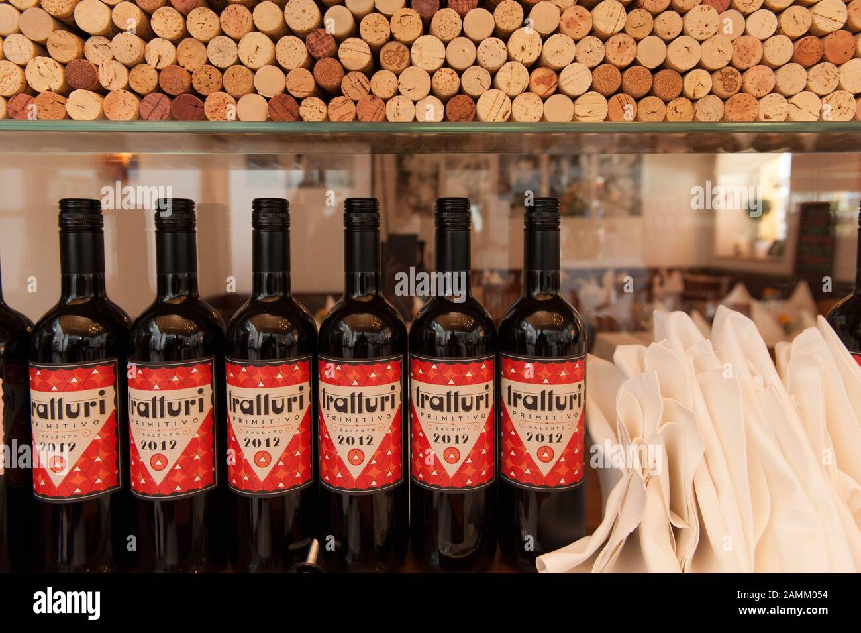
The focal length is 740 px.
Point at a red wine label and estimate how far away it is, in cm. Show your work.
Location: (361, 423)
Endpoints: (359, 362), (361, 491)
Apparent size = sqrt((361 - 359)^2 + (491 - 362)^2) = 129 px
Actual size ≈ 10.5 cm
Distance = focal length * actual size / apparent size = 740 * 10.5 / 129 = 60.2 cm
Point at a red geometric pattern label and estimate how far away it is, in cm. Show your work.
Location: (75, 430)
Endpoints: (73, 500), (75, 364)
Apparent size = sqrt((75 - 73)^2 + (500 - 364)^2) = 136 px
Actual size ≈ 10.9 cm
Distance = focal length * actual size / apparent size = 740 * 10.9 / 136 = 59.3 cm
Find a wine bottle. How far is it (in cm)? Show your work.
Location: (454, 410)
Endpoints: (451, 198), (454, 570)
Apparent size = sqrt((454 - 451)^2 + (570 - 198)^2) = 372 px
Actual size ≈ 30.4 cm
Distance = focal length * actual size / apparent size = 740 * 30.4 / 372 = 60.5 cm
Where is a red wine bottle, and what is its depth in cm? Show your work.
Location: (361, 413)
Endpoints: (361, 198), (364, 570)
Apparent size = sqrt((364 - 361)^2 + (570 - 198)^2) = 372 px
Actual size ≈ 30.4 cm
Distance = focal length * actual size / apparent size = 740 * 30.4 / 372 = 60.5 cm
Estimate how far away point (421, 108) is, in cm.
63.9
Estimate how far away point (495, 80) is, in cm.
64.2
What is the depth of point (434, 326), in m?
0.603
